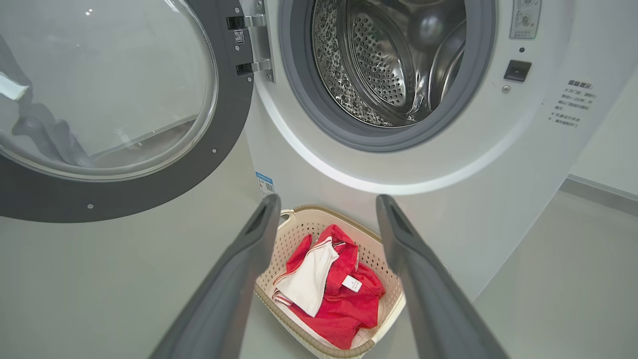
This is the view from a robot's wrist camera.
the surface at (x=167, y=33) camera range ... 32.3 centimeters
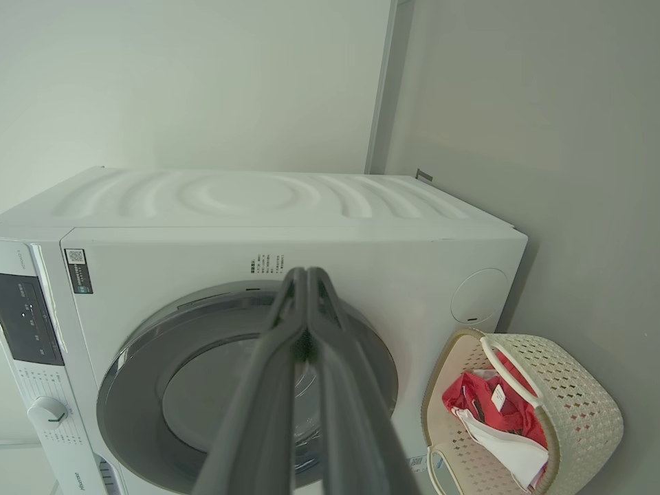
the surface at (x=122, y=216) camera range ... 50.1 centimeters
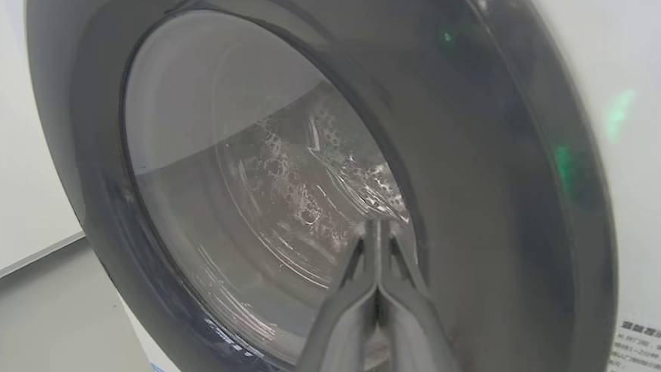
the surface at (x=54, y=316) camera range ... 86.7 centimeters
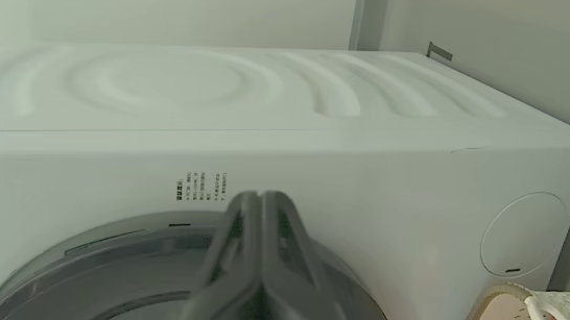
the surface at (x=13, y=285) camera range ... 45.9 centimeters
